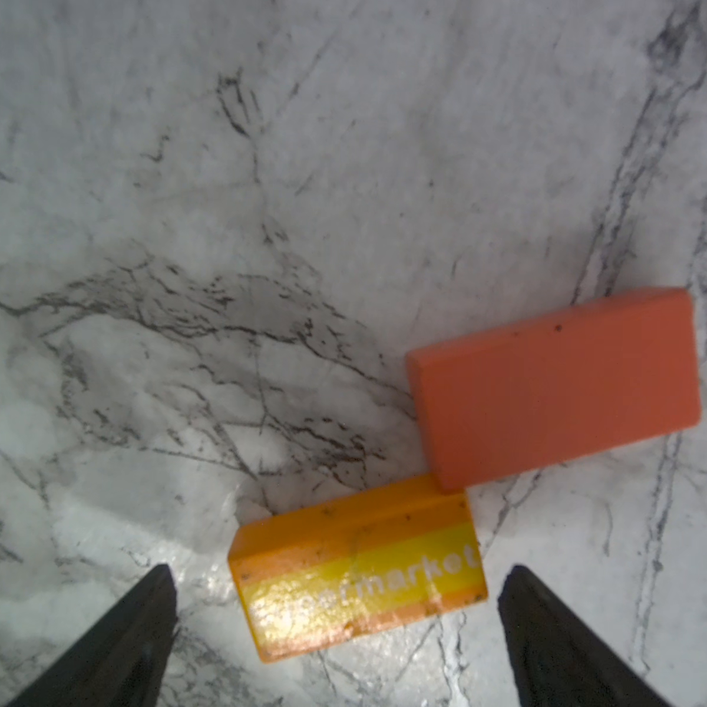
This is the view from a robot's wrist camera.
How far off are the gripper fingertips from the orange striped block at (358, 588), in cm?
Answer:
About 0.6 cm
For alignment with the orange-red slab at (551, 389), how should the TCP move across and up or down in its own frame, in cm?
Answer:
4.8 cm to the right, 4.4 cm up
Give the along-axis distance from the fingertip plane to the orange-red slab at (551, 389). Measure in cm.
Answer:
About 1.3 cm
